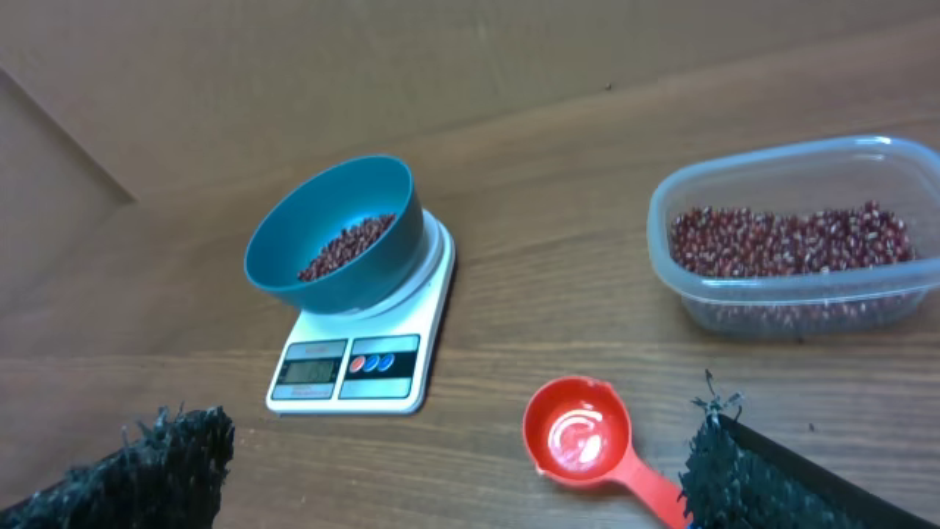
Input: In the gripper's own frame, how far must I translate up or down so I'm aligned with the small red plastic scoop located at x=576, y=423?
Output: Move the gripper 5.7 inches down.
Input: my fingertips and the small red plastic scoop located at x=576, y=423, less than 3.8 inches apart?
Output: No.
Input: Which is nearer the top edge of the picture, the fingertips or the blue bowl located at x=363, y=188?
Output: The blue bowl located at x=363, y=188 is nearer the top of the picture than the fingertips.
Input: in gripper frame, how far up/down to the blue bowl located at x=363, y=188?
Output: Move the gripper 2.4 inches down.
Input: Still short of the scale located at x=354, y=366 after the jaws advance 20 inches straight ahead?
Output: No.
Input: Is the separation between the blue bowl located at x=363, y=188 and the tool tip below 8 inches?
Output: No.
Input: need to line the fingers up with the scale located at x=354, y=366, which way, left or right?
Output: Looks like left.
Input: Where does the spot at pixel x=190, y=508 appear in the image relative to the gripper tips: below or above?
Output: In the image, the spot at pixel x=190, y=508 is below the gripper tips.
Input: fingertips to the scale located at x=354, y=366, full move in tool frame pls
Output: Move 3.8 inches left, 6.9 inches down and 10.1 inches forward.
